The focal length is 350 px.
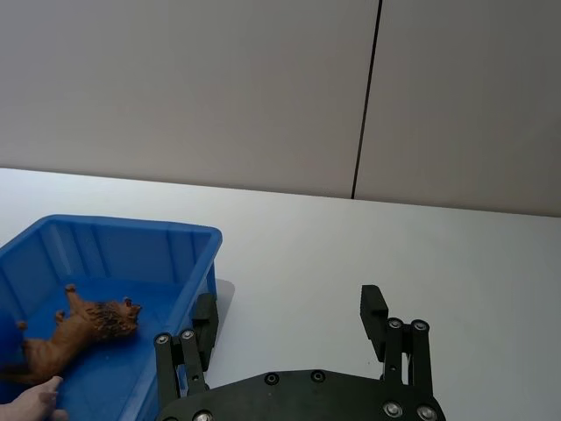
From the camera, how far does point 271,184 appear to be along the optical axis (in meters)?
0.547

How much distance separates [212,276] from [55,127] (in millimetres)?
423

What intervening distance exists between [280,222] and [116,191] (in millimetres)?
263

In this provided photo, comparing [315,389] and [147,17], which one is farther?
[147,17]

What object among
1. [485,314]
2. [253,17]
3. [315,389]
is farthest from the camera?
[253,17]

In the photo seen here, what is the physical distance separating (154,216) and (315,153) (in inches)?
9.66

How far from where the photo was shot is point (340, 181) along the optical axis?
0.527 m

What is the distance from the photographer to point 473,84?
431 mm

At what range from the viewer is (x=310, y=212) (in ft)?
1.615

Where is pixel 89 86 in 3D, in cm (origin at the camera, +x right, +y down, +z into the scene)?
(-28.1, -18.5, 50.8)

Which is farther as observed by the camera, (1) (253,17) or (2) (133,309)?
(1) (253,17)

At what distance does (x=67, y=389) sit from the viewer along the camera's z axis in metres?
0.258

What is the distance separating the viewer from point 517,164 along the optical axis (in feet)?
1.546

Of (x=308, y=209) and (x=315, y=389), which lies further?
(x=308, y=209)

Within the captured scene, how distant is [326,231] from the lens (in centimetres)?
45.5

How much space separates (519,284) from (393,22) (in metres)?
0.335

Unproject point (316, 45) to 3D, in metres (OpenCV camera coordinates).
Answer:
(0.048, -0.211, 0.438)

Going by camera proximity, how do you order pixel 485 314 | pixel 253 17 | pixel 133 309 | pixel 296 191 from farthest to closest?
pixel 296 191, pixel 253 17, pixel 485 314, pixel 133 309

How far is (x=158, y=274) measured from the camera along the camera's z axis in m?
0.351

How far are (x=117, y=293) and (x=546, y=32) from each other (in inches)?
21.68

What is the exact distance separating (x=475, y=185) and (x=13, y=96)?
0.712m

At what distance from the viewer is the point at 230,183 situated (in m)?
0.556

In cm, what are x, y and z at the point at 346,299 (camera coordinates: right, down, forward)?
(6.9, 9.1, 35.2)
